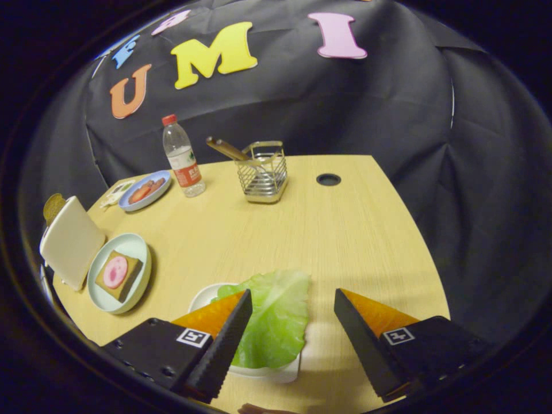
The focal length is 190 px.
[request] Estimate how far from the lens pixel (150, 242) is. Report lengths in centimetres.
[reply] 31.9 cm.
[request] In the actual world, pixel (286, 287) is how far from pixel (423, 204) in centimetres?
[reply] 77.0 cm.
[request] What's the depth to pixel (267, 121) in centimetres?
[reply] 58.9 cm.
[request] From the camera, how far is pixel (196, 96) in centimetres?
[reply] 53.6 cm.
[request] What is the distance between pixel (328, 98) and pixel (150, 242), measured point to point in centimetres?
[reply] 69.2 cm.
[request] Estimate how far from the lens pixel (286, 287) is. Report lengths in centimetres.
[reply] 20.4 cm.
[request] I want to know how far pixel (354, 195) is from the camera. Report lengths in centimetres.
[reply] 35.6 cm.
